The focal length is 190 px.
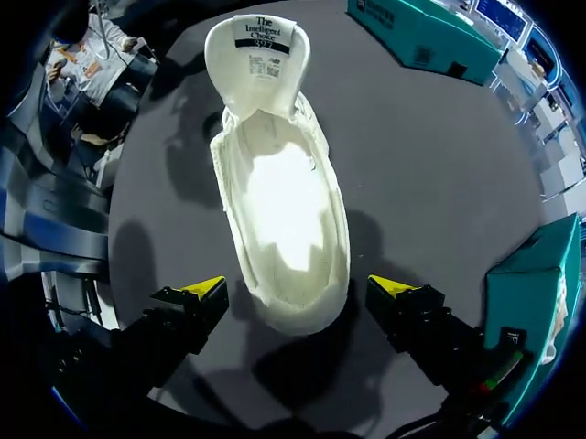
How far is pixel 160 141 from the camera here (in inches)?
10.35

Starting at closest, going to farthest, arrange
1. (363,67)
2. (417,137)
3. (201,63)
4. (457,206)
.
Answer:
1. (457,206)
2. (417,137)
3. (363,67)
4. (201,63)

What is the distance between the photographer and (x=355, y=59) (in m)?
0.276

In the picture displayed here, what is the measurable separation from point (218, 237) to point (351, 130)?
0.704ft

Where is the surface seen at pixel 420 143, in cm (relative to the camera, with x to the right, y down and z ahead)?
(17.5, -9.6, 22.4)

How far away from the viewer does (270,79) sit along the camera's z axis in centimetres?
11.2

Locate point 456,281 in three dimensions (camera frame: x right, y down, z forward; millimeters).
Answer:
(204, 91, 174)

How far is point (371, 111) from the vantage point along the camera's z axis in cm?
24.1

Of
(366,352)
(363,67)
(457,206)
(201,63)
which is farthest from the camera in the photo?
(201,63)

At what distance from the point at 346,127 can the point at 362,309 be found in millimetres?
224

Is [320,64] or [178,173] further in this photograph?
[320,64]

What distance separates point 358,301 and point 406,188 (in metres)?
0.143

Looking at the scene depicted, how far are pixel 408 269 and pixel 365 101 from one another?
24.0 cm

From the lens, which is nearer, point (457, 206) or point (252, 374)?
point (252, 374)

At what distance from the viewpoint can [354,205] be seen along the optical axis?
0.690 feet

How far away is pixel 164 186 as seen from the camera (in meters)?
0.238

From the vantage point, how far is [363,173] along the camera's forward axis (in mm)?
219

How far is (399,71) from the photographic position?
10.37 inches

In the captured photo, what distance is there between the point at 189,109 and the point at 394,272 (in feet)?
1.306

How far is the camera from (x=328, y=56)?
11.12 inches

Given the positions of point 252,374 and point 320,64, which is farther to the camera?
point 320,64

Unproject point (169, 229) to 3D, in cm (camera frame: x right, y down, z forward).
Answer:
(-17.2, 2.5, 22.1)

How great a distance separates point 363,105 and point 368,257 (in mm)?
212
